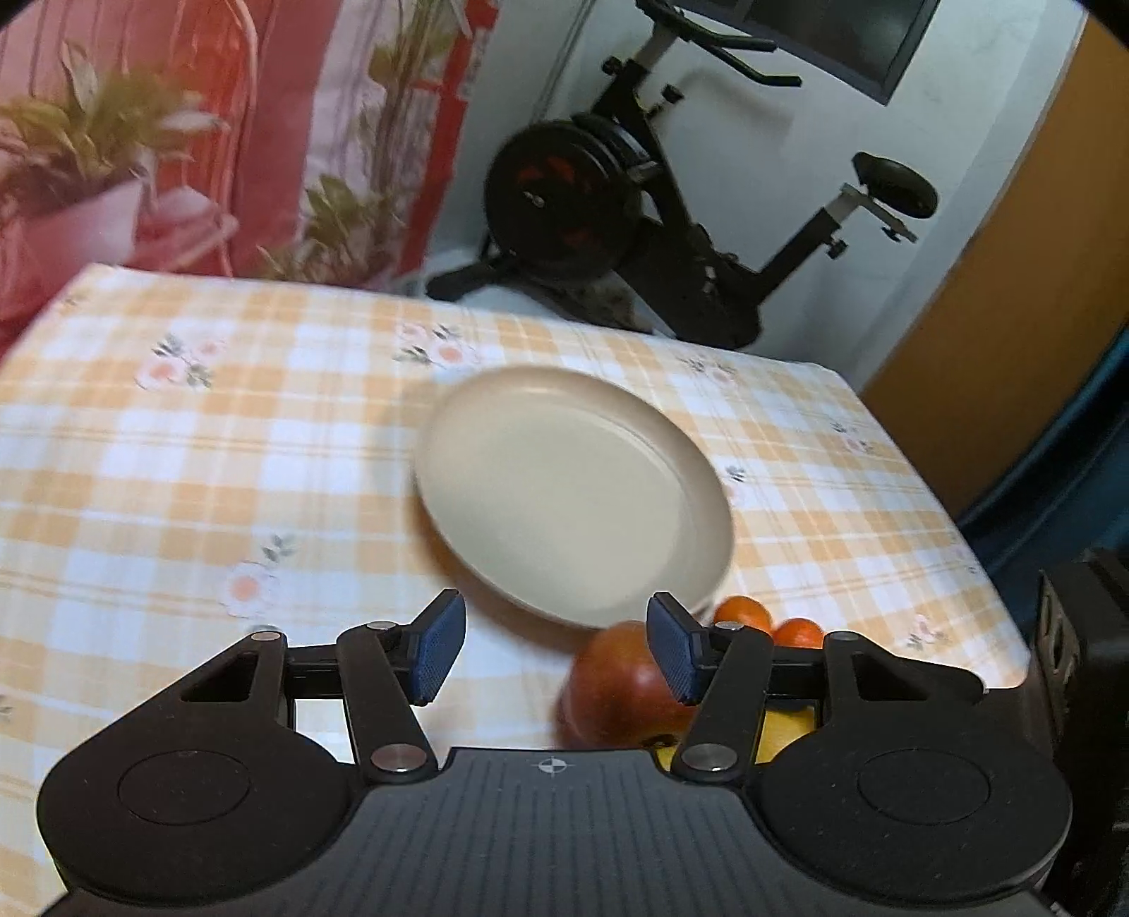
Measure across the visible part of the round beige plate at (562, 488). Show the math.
Physical size ≈ 18.7 cm
Edges: (428, 425), (724, 573)
Size in the image = √((724 - 428)² + (573 - 425)²) = 331 px
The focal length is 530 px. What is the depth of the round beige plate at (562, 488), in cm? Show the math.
Distance = focal length × physical size / size in the image = 530 × 18.7 / 331 = 29.9 cm
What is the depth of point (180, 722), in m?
0.057
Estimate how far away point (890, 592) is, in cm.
36.6
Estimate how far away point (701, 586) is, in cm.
27.6
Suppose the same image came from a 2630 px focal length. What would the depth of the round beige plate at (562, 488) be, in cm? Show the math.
Distance = focal length × physical size / size in the image = 2630 × 18.7 / 331 = 148.6 cm
